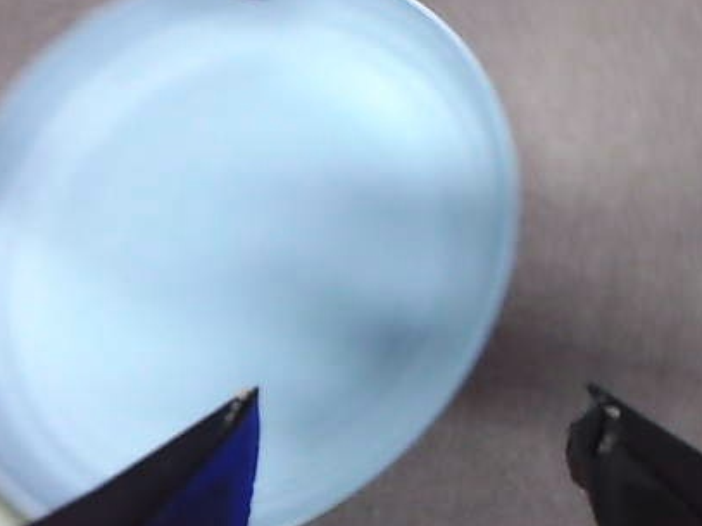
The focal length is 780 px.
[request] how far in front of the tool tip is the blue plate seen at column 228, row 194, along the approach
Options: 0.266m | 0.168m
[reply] 0.168m
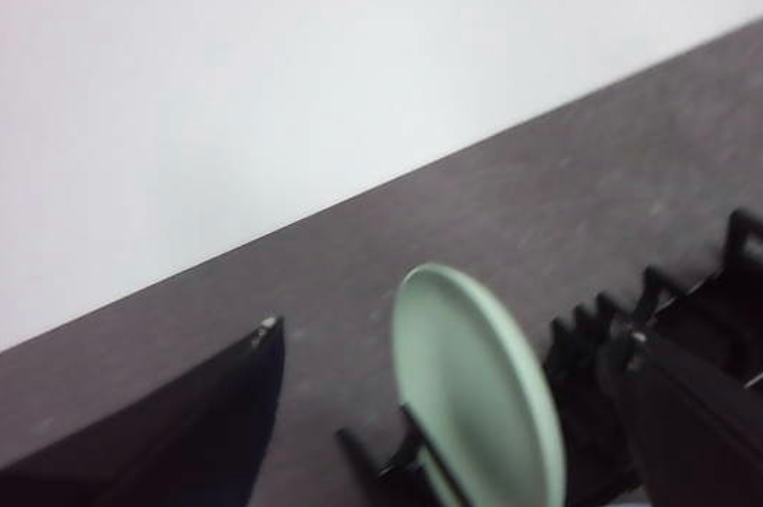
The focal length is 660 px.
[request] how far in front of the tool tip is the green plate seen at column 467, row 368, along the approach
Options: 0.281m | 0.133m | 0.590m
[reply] 0.281m
